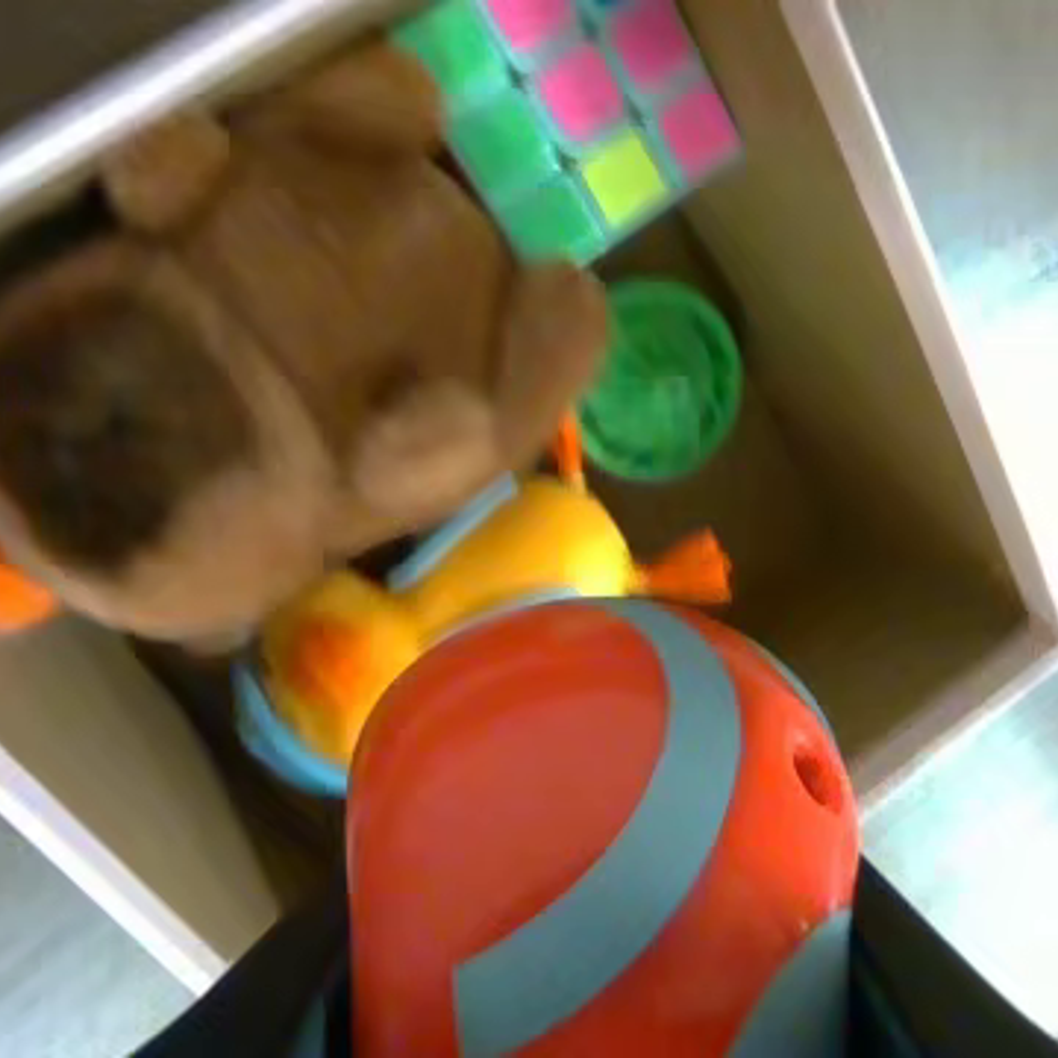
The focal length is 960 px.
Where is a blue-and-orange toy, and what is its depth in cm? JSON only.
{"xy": [530, 548], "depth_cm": 23.0}
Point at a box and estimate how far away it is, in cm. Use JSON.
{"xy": [850, 495], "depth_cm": 27.1}
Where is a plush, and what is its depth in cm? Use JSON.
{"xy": [268, 377], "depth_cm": 15.9}
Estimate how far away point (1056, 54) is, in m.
0.293
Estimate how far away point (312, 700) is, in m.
0.216
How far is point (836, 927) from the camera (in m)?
0.070
